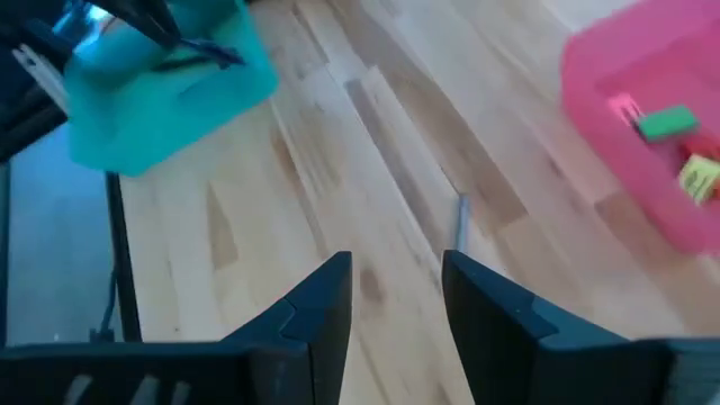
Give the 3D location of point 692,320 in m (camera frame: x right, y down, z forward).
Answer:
(0.229, 0.082, 0.256)

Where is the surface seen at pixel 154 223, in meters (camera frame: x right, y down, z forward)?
(-0.257, 0.023, 0.441)

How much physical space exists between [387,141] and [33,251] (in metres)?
2.285

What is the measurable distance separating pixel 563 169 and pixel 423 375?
0.696ft

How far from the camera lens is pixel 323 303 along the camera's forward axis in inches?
2.80

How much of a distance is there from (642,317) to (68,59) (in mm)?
716

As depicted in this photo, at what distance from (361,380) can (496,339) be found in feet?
0.869

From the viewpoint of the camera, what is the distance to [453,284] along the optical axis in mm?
96

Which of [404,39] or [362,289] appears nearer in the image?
[362,289]

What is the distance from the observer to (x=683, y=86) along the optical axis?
1.024 feet

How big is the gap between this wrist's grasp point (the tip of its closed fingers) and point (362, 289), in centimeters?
23.4

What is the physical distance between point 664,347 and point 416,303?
0.287m

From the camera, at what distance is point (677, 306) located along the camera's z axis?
0.261 m

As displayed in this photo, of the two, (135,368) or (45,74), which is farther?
(45,74)

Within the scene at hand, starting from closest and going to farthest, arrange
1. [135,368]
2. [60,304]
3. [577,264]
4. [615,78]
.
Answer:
[135,368]
[577,264]
[615,78]
[60,304]

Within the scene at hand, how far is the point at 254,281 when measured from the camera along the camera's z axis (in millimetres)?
371

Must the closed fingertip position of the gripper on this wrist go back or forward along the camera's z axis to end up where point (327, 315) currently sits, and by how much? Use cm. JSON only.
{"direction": "back", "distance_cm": 4.2}

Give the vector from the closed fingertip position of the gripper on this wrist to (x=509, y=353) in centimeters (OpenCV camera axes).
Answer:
(1.6, 1.0, -4.1)

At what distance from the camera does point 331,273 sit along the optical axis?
3.42 inches

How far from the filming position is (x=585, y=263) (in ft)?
0.944

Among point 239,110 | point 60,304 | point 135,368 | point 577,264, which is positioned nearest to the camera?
point 135,368

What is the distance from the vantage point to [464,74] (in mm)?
386

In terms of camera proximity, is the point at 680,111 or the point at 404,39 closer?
the point at 680,111

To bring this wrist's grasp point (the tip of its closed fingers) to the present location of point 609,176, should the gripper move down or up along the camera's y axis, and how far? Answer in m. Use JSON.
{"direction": "up", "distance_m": 0.042}

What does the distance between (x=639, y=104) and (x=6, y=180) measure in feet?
9.744

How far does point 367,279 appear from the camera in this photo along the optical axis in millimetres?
337

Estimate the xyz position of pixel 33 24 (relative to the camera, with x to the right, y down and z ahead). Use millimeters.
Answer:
(-422, -227, 459)
